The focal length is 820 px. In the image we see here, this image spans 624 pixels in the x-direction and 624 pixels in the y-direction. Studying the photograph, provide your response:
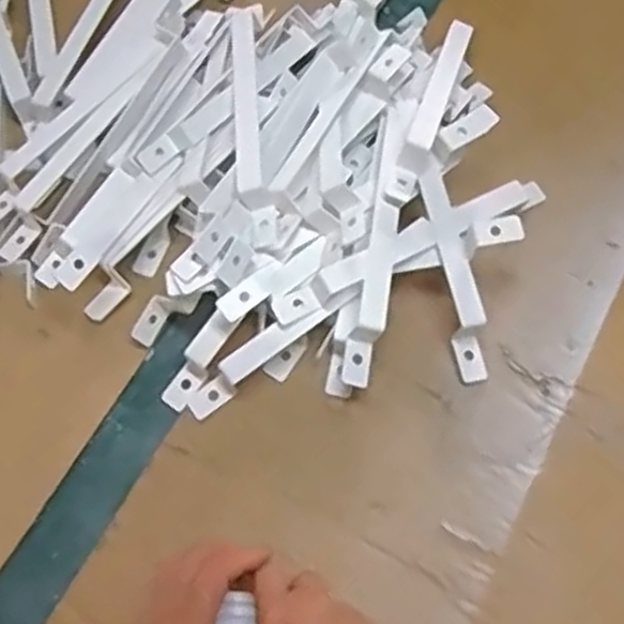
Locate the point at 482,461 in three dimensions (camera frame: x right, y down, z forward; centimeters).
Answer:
(12.5, 10.9, 62.8)

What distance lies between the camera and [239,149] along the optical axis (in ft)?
2.169

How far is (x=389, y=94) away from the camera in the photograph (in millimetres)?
697

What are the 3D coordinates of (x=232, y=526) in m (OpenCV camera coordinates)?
(-0.058, 0.154, 0.623)

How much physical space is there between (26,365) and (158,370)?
0.109 metres

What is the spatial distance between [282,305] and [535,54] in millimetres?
384

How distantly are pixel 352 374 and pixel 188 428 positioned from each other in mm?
134

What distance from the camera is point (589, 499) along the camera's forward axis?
62.3 centimetres

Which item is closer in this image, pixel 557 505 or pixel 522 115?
pixel 557 505

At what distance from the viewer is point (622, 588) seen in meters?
0.601

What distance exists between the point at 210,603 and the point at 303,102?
396mm

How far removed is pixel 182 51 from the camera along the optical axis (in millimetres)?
733

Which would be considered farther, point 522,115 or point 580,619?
point 522,115

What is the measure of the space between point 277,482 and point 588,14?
0.559 m

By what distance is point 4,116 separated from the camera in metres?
0.757

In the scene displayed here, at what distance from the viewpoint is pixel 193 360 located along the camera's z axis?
63.6 cm

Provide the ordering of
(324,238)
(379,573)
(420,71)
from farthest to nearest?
(420,71) → (324,238) → (379,573)

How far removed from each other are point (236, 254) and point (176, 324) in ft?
0.330

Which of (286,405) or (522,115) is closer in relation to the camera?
(286,405)

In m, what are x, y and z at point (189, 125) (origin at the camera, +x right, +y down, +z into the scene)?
(-0.104, -0.158, 0.684)

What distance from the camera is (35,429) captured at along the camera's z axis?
64.9 cm

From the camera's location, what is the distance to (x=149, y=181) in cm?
68.3

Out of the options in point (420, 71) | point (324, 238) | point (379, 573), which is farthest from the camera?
point (420, 71)
